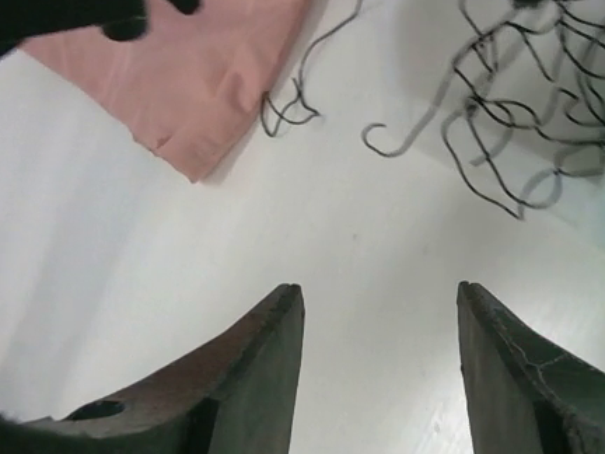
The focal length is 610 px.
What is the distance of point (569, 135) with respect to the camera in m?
0.266

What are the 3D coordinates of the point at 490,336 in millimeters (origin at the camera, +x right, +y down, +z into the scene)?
(32, 19, 101)

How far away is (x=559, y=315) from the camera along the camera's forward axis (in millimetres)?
258

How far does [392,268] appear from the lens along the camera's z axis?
0.312 meters

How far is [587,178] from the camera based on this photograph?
25.8cm

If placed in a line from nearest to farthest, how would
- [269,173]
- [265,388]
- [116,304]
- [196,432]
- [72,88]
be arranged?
[196,432] → [265,388] → [269,173] → [116,304] → [72,88]

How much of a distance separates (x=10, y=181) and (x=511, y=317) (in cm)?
51.7

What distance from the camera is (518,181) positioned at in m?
0.278

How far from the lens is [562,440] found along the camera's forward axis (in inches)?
2.29

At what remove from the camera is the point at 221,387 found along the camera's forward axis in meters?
0.086

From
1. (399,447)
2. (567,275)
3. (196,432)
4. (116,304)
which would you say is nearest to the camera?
(196,432)

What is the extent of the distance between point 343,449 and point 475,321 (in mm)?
221

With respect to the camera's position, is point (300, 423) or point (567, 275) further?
point (300, 423)

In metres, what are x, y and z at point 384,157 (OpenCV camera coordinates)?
(0.045, -0.038, 0.325)

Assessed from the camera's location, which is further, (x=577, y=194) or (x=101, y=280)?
(x=101, y=280)

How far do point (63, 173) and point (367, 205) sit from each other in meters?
0.279

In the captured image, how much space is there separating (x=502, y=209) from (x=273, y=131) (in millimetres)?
155

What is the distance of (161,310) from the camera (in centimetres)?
41.1

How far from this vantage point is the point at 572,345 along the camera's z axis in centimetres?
25.3

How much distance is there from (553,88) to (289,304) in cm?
20.6

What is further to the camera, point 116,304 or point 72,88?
point 72,88

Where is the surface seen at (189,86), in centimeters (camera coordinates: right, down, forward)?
(-6.9, -8.9, 39.4)

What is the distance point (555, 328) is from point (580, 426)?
0.218 metres
